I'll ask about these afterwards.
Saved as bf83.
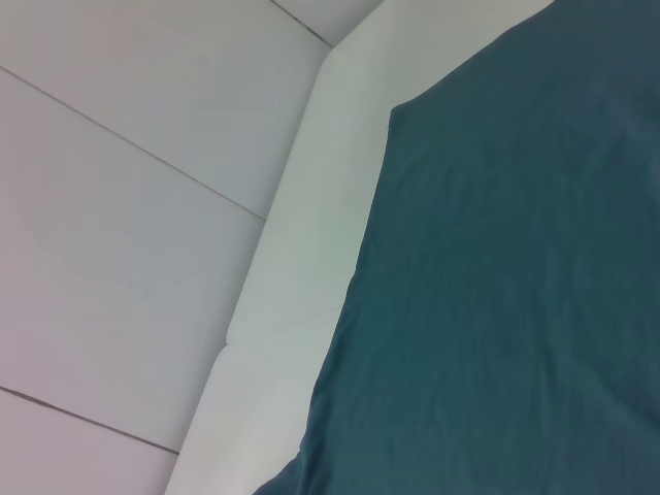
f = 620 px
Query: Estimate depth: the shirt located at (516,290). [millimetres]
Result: It's roughly 455 mm from the lens.
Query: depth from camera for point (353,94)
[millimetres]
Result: Depth: 960 mm.
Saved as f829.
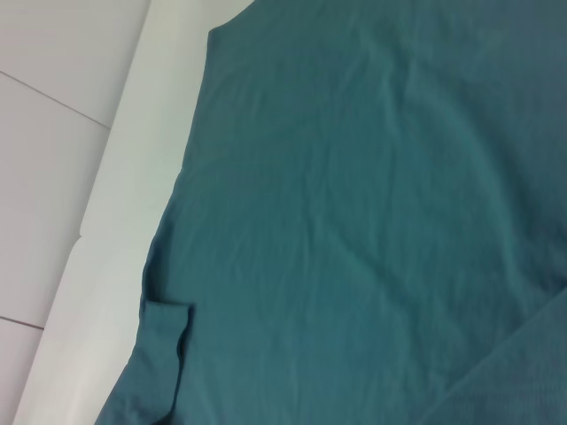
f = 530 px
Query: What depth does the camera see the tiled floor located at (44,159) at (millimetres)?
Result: Its depth is about 947 mm.
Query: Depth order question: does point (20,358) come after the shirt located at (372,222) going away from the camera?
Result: Yes.
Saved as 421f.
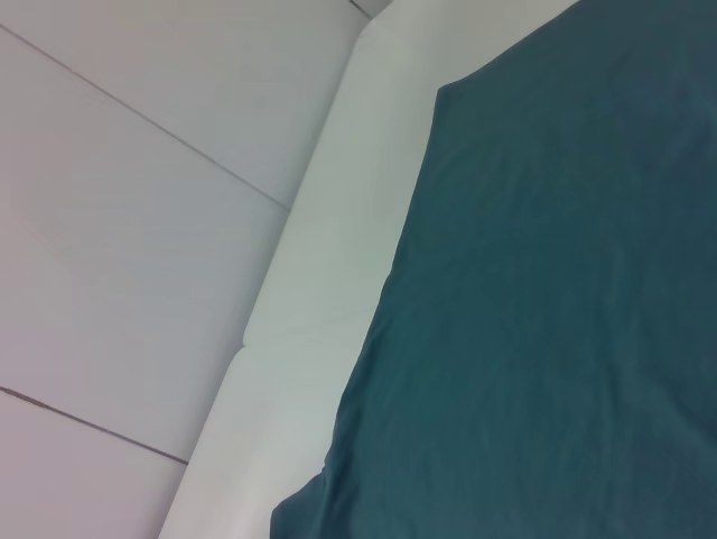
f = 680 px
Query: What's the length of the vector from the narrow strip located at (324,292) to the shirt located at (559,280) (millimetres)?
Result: Around 352 mm.
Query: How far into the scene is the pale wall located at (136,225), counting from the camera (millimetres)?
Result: Somewhere near 887 mm.
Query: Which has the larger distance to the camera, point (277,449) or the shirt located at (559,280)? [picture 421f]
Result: Point (277,449), by depth.
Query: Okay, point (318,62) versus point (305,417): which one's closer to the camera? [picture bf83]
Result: Point (305,417).
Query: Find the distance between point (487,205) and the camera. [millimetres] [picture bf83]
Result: I'd estimate 533 mm.
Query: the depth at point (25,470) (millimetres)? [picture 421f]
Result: The camera is 777 mm from point (25,470).
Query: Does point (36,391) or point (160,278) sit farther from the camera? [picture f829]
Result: The farther one is point (36,391).
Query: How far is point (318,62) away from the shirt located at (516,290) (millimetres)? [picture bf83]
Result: My estimate is 815 mm.
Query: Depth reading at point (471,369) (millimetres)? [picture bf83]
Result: That's 453 mm.
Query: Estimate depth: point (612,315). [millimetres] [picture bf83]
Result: 378 mm or so.
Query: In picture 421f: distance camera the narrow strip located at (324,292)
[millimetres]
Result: Depth: 764 mm.
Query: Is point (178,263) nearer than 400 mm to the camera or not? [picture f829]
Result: No.
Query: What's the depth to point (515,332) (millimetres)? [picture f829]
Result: Maybe 287 mm.
